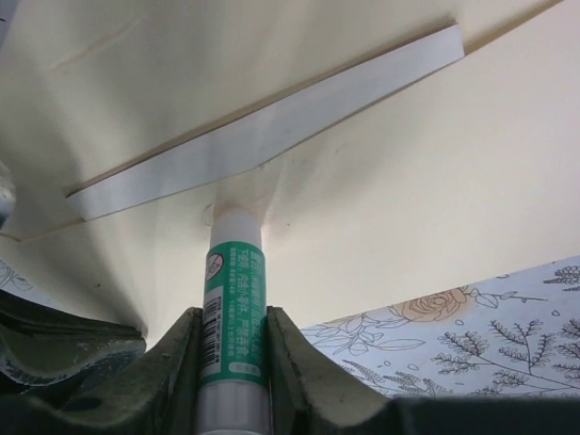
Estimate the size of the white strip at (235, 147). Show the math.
Physical size ~ 13.0 cm
Edge pixels: (82, 217), (462, 45)
Apparent size = sqrt((462 - 82)**2 + (217 - 45)**2) = 417 px
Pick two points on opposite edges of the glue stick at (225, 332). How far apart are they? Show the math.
Physical size ~ 1.7 cm
Edge pixels: (203, 332), (263, 332)
Apparent size = 263 - 203 = 60 px
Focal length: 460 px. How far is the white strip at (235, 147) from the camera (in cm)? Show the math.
Depth = focal length * physical size / apparent size = 460 * 13.0 / 417 = 14.3 cm
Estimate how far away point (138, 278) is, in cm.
18.9
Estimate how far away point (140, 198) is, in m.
0.160
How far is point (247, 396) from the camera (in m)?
0.114
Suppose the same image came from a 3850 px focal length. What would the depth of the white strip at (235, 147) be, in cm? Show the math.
Depth = focal length * physical size / apparent size = 3850 * 13.0 / 417 = 120.0 cm
